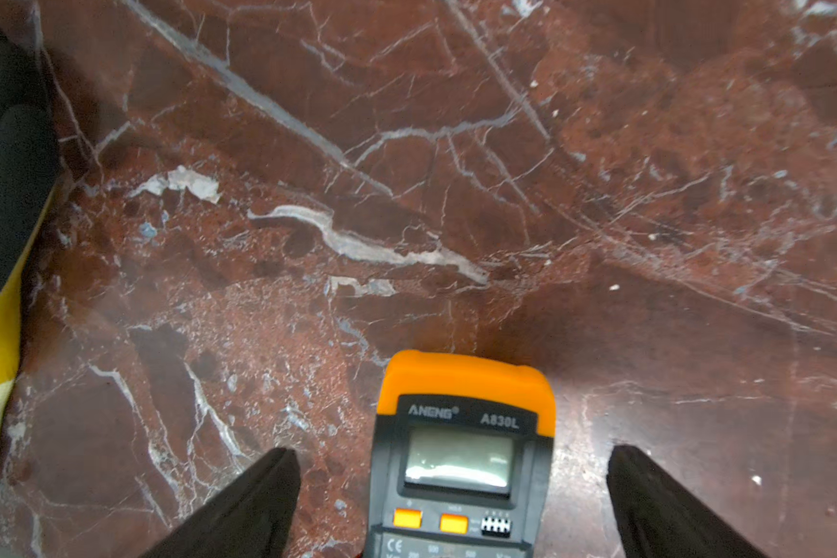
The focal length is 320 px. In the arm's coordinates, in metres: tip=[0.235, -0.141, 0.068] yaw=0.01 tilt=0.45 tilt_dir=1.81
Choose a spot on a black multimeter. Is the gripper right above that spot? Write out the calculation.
Black multimeter: at (465, 425)
Going straight down, the gripper lands at: (459, 424)
Gap right in the image: about 0.002 m
Gap up in the image: about 0.000 m
Image right, in the arm's axes = (cos(yaw), sin(yaw)) = (cos(0.01), sin(0.01)) = (1.000, 0.010)
Image up, in the arm's axes = (-sin(yaw), cos(yaw)) = (-0.010, 1.000)
Move = gap right * image right + gap up * image up = 0.002 * (1.000, 0.010) + 0.000 * (-0.010, 1.000) = (0.002, 0.000) m
Goal = tip + move = (0.235, -0.141) + (0.002, 0.000) = (0.237, -0.141) m
Distance to move = sqrt(0.002^2 + 0.000^2) = 0.002 m
Lined up (within 0.02 m)? 0.002 < 0.02, so yes
